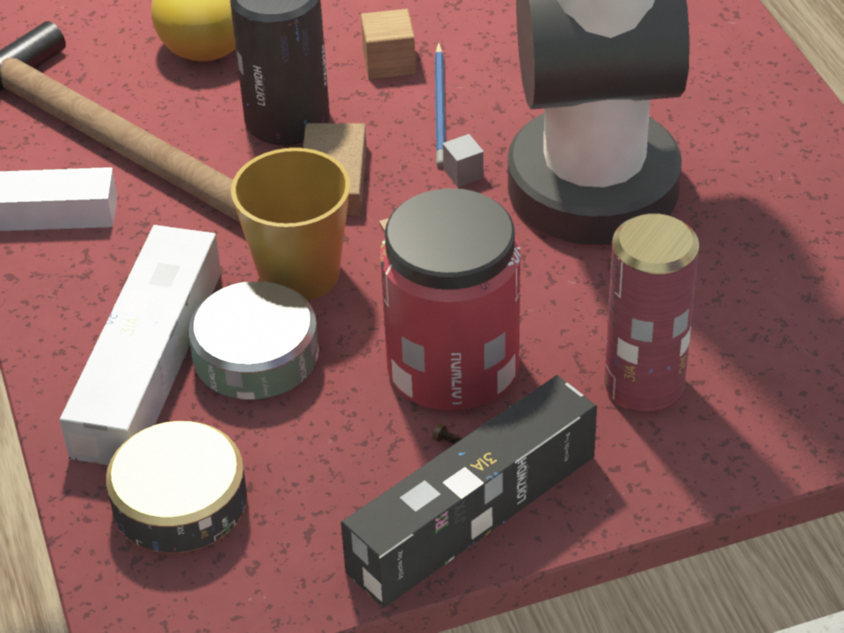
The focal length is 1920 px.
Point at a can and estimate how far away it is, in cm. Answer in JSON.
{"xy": [650, 311], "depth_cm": 118.6}
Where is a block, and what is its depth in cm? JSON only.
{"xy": [463, 160], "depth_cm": 140.4}
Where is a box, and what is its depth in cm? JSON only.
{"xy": [141, 344], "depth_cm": 125.9}
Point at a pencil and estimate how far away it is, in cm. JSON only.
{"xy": [440, 105], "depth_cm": 147.7}
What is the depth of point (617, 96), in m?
1.298
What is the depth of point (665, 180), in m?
1.365
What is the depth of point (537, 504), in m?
1.204
